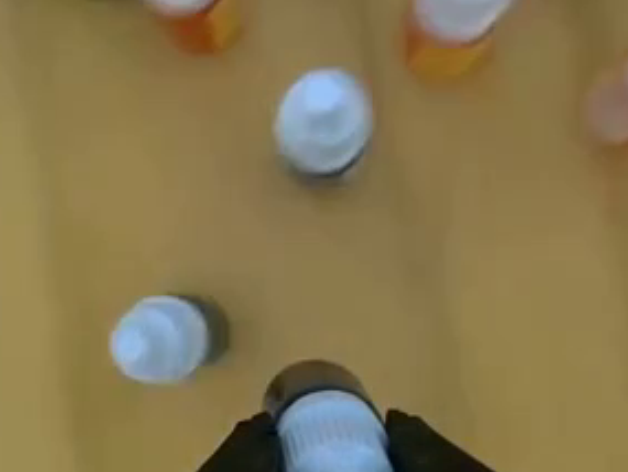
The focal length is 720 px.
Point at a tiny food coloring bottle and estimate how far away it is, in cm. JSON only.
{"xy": [329, 455], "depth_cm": 8.7}
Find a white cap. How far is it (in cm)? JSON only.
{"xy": [320, 122], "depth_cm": 13.1}
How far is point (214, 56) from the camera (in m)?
0.173
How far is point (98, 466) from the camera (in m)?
0.181
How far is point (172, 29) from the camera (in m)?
0.159
